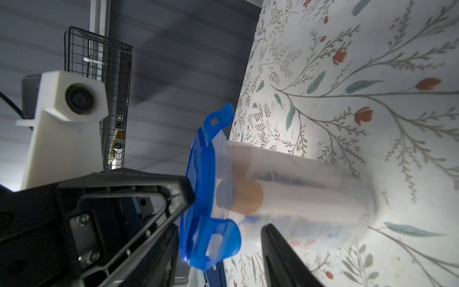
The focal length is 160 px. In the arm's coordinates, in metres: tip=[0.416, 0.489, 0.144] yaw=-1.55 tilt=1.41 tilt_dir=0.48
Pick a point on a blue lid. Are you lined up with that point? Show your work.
Blue lid: at (209, 235)
Spot straight below the gripper: (299, 238)
Error right in the picture ≈ 0.010 m, ignoring height (the point only appears left of the landing spot because of the viewpoint)
Error up in the picture ≈ -0.003 m
Picture right, in the arm's axes = (cos(yaw), sin(yaw)) = (cos(-1.55), sin(-1.55)) = (0.021, -1.000)
Picture up, in the arm's axes = (-sin(yaw), cos(yaw)) = (1.000, 0.021)
Move = error right × picture right + error up × picture up = 0.010 × (0.021, -1.000) + (-0.003) × (1.000, 0.021) = (-0.003, -0.010) m
New position = tip + move = (0.416, 0.489) + (-0.003, -0.010) = (0.413, 0.479) m
Length of the move = √((-0.003)² + (-0.010)²) = 0.010 m
Lined up (within 0.02 m)? 0.010 < 0.02, so yes
